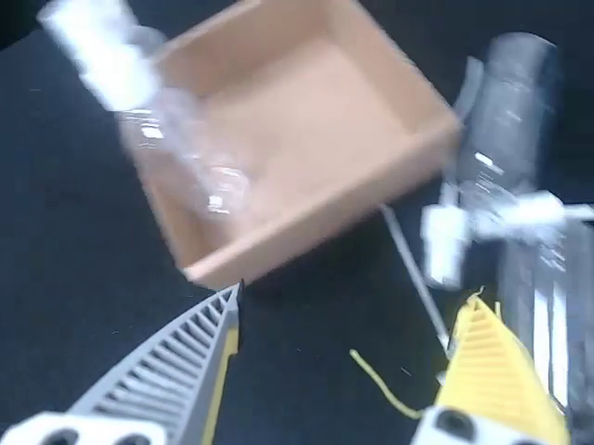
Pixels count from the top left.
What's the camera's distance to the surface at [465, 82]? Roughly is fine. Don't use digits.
Twenty-seven centimetres

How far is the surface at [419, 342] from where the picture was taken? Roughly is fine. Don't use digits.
Twenty-two centimetres

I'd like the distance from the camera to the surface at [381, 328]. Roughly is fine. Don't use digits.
Twenty-three centimetres

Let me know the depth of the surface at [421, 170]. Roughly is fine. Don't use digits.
Twenty-four centimetres

